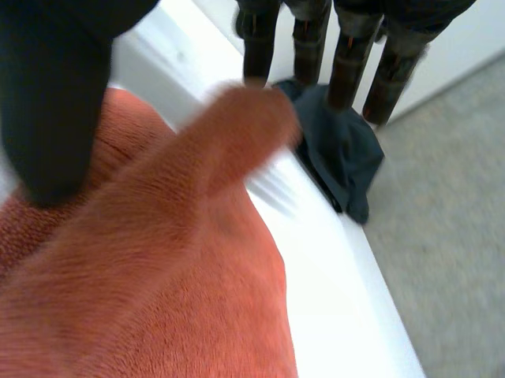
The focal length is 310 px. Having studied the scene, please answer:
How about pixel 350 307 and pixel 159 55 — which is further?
pixel 350 307

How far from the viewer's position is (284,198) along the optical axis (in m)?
0.41

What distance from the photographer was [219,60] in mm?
505

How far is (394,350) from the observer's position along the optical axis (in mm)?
469

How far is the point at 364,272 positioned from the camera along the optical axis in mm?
551

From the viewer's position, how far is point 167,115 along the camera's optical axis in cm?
30.0

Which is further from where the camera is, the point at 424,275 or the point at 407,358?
the point at 424,275

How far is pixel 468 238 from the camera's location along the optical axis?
59.6cm

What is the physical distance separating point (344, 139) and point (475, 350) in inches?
16.52

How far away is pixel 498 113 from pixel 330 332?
0.66 meters

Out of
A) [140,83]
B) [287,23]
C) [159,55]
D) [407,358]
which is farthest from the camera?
[287,23]

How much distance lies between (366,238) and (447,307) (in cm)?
21.2

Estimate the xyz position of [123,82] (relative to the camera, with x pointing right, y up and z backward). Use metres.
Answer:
(-0.111, 0.092, -0.271)

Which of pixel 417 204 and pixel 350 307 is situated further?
pixel 417 204

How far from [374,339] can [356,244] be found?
22.2cm

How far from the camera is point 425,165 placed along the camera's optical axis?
723 mm

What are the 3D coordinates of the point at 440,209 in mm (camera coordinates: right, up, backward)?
(405, -50, -654)

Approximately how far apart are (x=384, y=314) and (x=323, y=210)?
20.2cm

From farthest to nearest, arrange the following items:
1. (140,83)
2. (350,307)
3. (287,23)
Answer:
(287,23) → (350,307) → (140,83)

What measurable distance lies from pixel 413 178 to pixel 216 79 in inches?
21.03

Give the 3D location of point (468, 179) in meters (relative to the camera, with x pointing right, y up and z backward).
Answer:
(0.460, 0.014, -0.646)

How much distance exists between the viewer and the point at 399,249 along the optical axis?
0.67 metres

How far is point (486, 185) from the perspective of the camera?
2.031ft
